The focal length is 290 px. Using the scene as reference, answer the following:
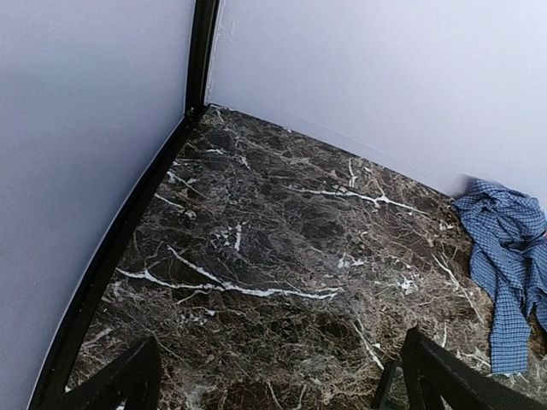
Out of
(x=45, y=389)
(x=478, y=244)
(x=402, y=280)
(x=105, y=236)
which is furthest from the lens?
(x=478, y=244)

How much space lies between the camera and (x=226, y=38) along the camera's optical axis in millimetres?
436

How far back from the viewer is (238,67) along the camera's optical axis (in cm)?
47.3

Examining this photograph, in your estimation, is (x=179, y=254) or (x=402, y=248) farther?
(x=402, y=248)

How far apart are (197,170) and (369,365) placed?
36.8 centimetres

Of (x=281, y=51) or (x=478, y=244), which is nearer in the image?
(x=281, y=51)

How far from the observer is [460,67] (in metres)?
0.365

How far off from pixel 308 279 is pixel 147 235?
21.9 centimetres

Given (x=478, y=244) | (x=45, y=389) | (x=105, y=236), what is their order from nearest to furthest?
(x=45, y=389) < (x=105, y=236) < (x=478, y=244)

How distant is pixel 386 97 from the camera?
44.8 cm

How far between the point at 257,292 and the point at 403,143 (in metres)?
0.380

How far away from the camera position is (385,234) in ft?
1.480

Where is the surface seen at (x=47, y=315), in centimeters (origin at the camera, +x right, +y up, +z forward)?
(-25.8, -13.1, 25.5)

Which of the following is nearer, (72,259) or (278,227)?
(72,259)

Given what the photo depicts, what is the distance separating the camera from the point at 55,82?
0.179 metres

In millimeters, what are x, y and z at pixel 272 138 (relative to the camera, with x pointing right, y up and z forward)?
(6, 114, 511)

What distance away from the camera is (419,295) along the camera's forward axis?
1.312 ft

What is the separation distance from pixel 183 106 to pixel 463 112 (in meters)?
0.510

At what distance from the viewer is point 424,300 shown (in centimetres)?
39.7

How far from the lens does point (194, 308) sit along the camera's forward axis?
1.048 feet

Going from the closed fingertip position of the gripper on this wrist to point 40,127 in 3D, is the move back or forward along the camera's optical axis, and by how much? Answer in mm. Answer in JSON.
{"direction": "forward", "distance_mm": 89}

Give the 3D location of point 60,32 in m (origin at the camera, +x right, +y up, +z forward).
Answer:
(-0.162, 0.132, 0.159)

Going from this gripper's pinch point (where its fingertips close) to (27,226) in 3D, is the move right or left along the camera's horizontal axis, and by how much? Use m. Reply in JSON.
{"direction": "left", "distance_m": 0.215}

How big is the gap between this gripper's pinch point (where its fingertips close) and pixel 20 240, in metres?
0.240

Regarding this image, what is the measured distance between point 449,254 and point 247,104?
46.8cm

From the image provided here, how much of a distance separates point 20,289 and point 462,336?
0.594 m

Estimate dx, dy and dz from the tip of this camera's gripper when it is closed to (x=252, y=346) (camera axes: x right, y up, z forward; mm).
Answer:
(-21, -111, 218)
